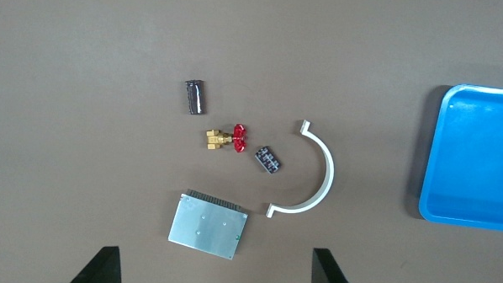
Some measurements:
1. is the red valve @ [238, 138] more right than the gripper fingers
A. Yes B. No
A
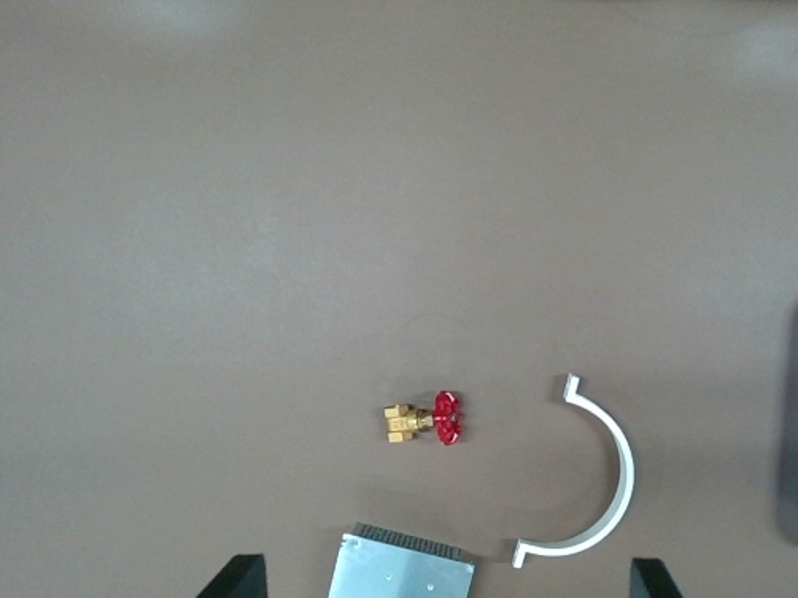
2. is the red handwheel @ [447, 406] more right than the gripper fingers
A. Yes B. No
B
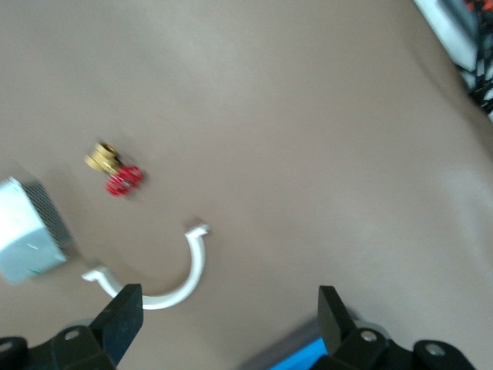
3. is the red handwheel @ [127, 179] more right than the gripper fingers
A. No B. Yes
A
